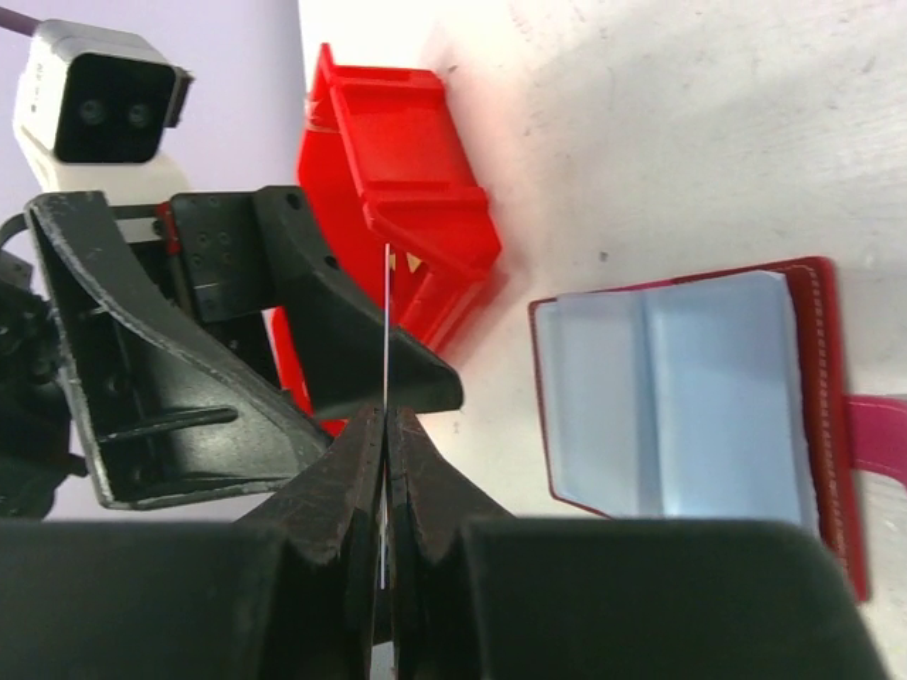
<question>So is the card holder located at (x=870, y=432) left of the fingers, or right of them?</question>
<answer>Right</answer>
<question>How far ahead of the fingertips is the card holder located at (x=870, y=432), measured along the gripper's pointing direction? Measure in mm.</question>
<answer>7 mm</answer>
